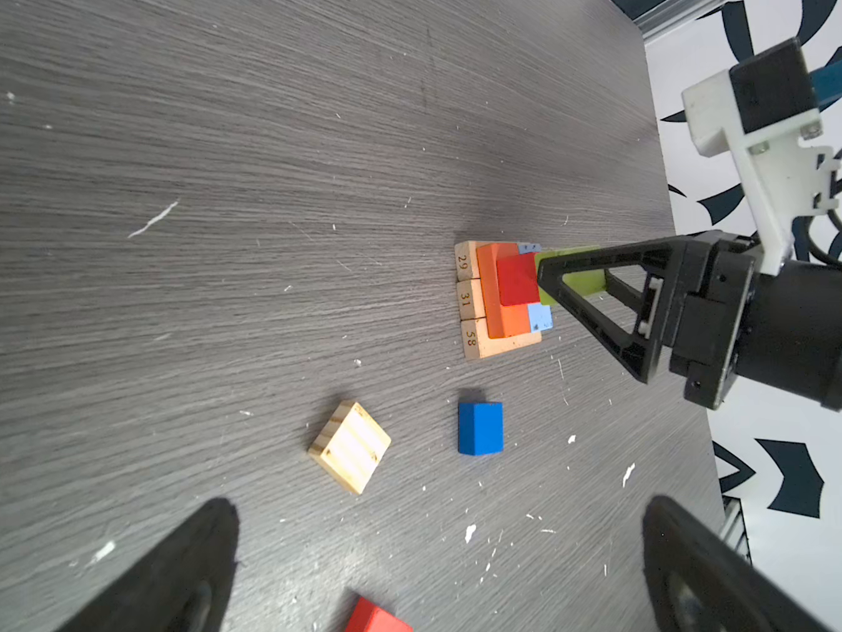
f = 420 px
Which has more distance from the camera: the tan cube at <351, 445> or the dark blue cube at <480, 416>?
dark blue cube

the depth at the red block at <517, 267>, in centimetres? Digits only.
26.5

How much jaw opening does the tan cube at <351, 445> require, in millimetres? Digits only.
32

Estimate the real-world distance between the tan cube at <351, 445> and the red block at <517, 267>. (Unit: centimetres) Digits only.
13.9

